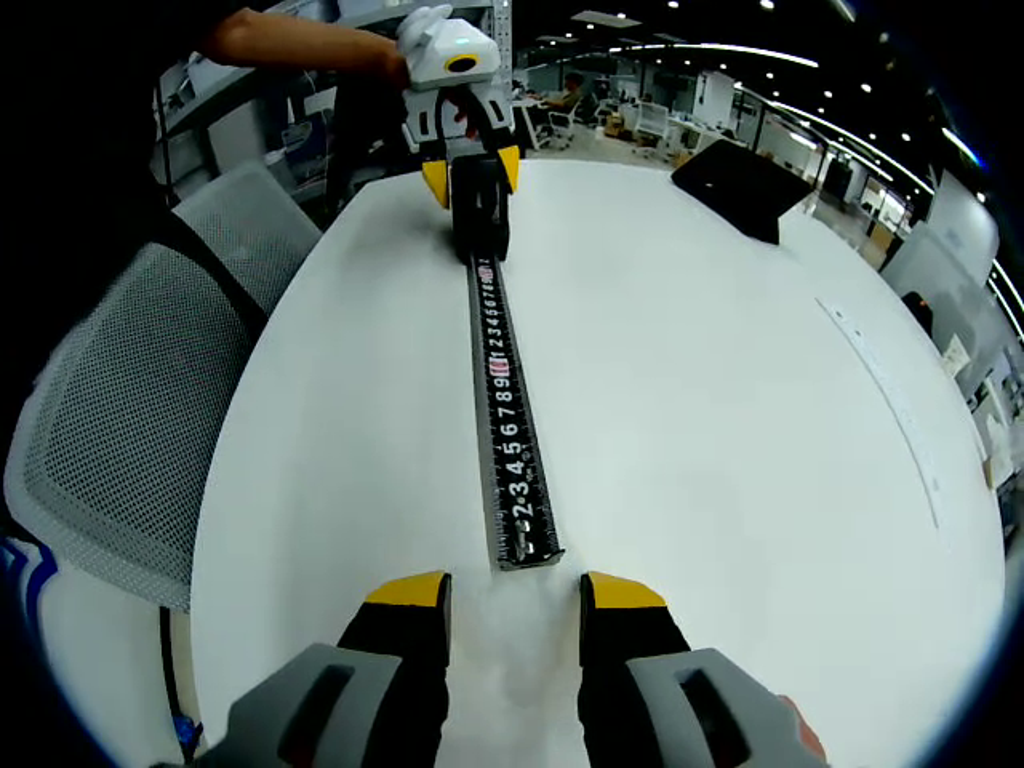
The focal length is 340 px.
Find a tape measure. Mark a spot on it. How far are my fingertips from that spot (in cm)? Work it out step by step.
Where the fingertips would meet: at (526, 560), depth ≈ 12.5 cm
Tape measure: at (524, 535), depth ≈ 12.9 cm
Ahead = object depth − fingertip depth = 12.9 − 12.5 = 0.4 cm
Right of the fingertips ≈ -0.1 cm
Down from the fingertips ≈ -1.0 cm
Total distance = √(ahead² + right² + down²) = √(0.4² + (-0.1)² + (-1.0)²) = 1.1 cm
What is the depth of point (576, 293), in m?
0.24
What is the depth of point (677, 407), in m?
0.18
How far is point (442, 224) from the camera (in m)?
0.31
